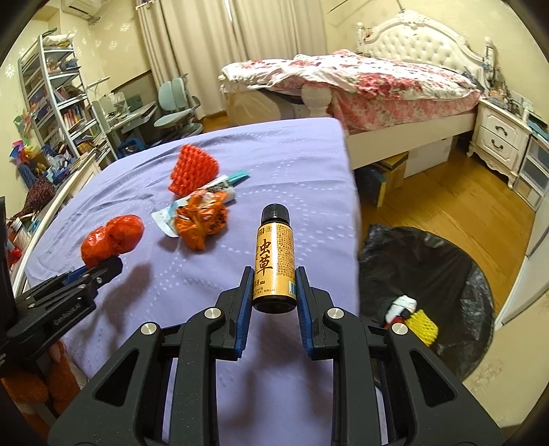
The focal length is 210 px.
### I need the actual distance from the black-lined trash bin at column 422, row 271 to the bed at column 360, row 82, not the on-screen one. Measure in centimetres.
About 62.7 cm.

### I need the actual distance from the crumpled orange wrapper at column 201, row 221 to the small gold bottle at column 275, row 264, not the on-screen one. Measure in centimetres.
About 10.9 cm.

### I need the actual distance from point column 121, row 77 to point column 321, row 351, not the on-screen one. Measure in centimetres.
About 321.1 cm.

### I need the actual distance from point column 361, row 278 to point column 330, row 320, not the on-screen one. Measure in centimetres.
About 25.5 cm.

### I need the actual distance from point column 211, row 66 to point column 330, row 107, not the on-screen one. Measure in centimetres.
About 243.5 cm.

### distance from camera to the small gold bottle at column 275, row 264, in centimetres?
About 11.0 cm.

